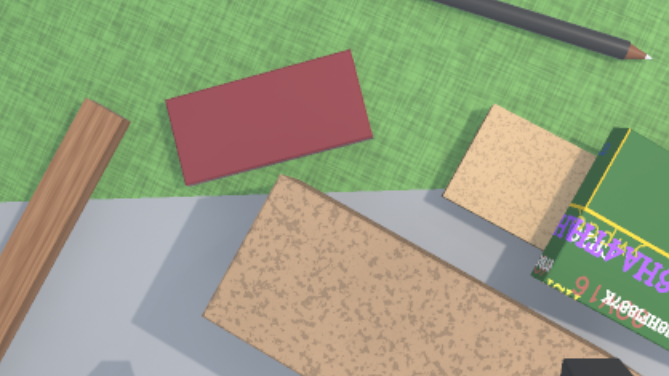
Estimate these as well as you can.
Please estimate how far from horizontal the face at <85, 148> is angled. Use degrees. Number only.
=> 0
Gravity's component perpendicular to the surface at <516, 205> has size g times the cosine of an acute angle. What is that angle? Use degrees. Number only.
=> 0
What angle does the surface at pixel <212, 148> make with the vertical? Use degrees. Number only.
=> 90
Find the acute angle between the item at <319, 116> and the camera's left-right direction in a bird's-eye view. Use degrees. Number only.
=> 14
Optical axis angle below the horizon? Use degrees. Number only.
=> 86
